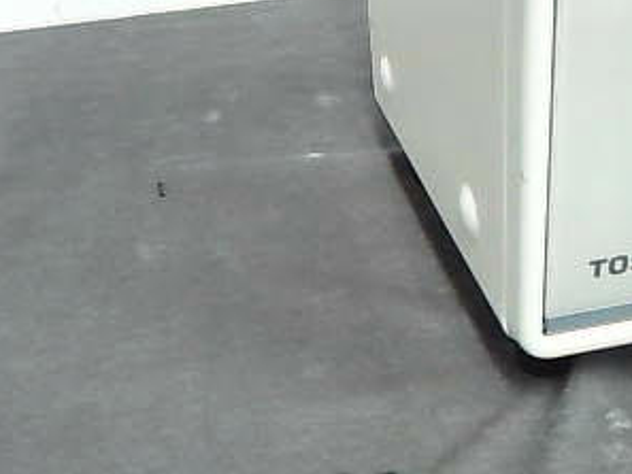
**Question:** Depth to the spot at pixel 128,266, please.
(A) 40.2 cm
(B) 79.0 cm
**Answer:** (A) 40.2 cm

**Question:** Judging by depth only, is the spot at pixel 156,343 nearer to the viewer than the spot at pixel 592,200?
(A) Yes
(B) No
**Answer:** (B) No

**Question:** How far away from the viewer does the spot at pixel 203,413 sit?
(A) 60.9 cm
(B) 31.8 cm
**Answer:** (B) 31.8 cm

**Question:** The spot at pixel 256,28 is it farther from camera than the spot at pixel 569,171?
(A) Yes
(B) No
**Answer:** (A) Yes

